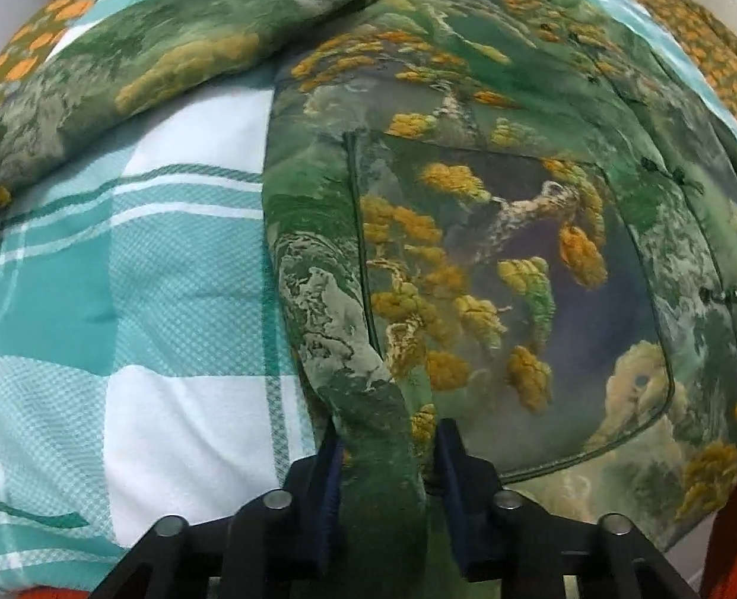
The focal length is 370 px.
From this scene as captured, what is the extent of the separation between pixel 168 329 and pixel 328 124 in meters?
0.11

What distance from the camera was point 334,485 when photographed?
0.09 m

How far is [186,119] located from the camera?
170 millimetres

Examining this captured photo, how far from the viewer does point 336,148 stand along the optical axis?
0.15 metres

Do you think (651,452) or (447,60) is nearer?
(651,452)

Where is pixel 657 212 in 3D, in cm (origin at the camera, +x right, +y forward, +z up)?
(16.8, 16.2, 5.7)

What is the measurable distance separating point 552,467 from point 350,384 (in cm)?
7.6

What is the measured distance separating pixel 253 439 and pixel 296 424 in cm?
1.7

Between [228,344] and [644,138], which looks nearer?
[228,344]

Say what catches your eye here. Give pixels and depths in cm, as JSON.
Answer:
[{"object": "checked sheet", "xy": [97, 314], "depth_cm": 13.4}]

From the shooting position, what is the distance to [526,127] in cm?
17.2

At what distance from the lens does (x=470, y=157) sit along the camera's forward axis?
0.16m

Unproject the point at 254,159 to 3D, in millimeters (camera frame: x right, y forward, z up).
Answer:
(-57, 168, 70)

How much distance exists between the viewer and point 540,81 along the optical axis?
20.8 centimetres

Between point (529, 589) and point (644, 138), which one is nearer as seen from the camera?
point (529, 589)

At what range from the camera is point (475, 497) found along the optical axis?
0.244 feet

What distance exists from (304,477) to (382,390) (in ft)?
0.11

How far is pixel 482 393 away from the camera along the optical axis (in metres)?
0.12
